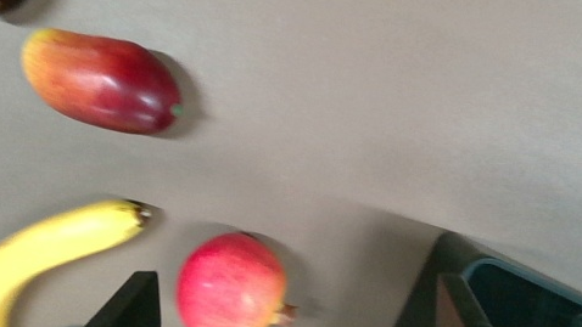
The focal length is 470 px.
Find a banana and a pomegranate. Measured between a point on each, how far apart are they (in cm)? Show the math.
Banana: at (32, 268), depth ≈ 35.0 cm
Pomegranate: at (230, 291), depth ≈ 31.3 cm
Offset across the image ≈ 15.7 cm
Depth offset = 35.0 − 31.3 = 3.7 cm
Distance = √(offset across the image² + depth offset²) = √(15.7² + 3.7²) = 16.1 cm
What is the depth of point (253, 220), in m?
0.381
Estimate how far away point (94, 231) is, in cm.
34.9
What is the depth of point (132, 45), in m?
0.342
